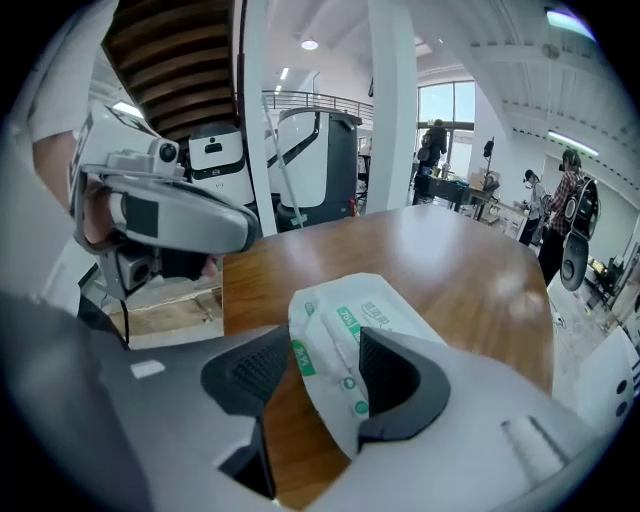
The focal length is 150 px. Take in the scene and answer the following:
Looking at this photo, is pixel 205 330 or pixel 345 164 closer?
pixel 205 330

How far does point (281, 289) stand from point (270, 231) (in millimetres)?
861

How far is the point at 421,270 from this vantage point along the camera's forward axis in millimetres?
260

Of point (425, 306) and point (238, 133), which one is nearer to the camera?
point (425, 306)

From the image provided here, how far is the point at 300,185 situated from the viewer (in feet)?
3.851

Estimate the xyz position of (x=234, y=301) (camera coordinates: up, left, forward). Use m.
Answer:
(-0.075, 0.137, 0.211)

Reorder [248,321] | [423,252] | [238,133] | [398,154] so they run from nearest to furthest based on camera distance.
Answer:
[248,321] → [423,252] → [398,154] → [238,133]

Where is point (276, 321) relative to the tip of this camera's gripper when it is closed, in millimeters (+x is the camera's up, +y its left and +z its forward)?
(-36, 53, 78)

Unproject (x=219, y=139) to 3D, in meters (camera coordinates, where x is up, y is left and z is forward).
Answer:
(1.045, 0.935, 1.021)

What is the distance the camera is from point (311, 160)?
1082 millimetres

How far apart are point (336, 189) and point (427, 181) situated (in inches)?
33.27

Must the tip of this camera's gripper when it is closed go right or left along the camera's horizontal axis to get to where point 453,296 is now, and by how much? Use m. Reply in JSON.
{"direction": "right", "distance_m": 0.226}

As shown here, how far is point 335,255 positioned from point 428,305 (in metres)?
0.192

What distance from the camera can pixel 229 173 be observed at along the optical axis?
1.219 m

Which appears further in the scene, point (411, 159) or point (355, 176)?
point (355, 176)

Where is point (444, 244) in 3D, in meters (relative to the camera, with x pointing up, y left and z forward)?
(0.025, -0.332, 0.343)

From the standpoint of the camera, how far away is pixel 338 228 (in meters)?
0.417

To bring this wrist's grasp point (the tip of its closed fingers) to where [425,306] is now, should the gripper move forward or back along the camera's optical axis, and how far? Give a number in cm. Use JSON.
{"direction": "forward", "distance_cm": 8.4}

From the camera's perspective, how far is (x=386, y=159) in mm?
870

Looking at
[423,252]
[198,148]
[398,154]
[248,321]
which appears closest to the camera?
[248,321]

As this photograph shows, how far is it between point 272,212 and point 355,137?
37.40 inches

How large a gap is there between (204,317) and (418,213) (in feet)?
4.491

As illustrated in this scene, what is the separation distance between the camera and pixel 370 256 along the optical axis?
303 mm

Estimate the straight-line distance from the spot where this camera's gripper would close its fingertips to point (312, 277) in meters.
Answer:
0.151

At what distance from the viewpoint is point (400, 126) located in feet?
2.328

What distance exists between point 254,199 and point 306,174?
69.3 centimetres

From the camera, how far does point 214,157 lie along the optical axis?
1.078 m
